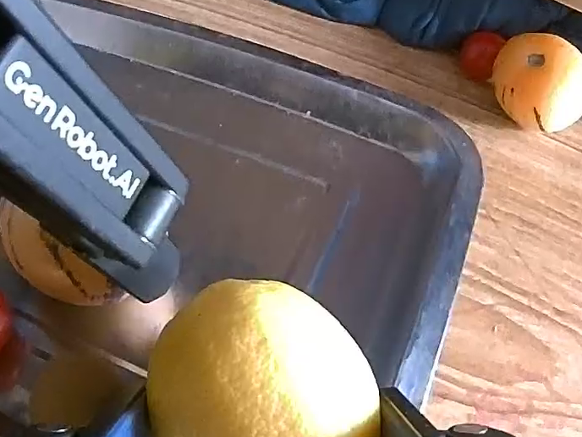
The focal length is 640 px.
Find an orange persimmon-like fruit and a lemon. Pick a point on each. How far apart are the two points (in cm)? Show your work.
Orange persimmon-like fruit: pixel (544, 80), depth ≈ 24.8 cm
Lemon: pixel (262, 393), depth ≈ 12.0 cm
Difference in the image plane ≈ 15.8 cm
Depth difference = 24.8 - 12.0 = 12.8 cm
Distance = sqrt(difference in the image plane^2 + depth difference^2) = sqrt(15.8^2 + 12.8^2) = 20.3 cm
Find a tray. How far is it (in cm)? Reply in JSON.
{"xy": [332, 187], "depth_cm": 23.9}
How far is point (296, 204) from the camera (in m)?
0.23
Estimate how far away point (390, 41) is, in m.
0.31
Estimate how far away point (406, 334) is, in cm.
19.1
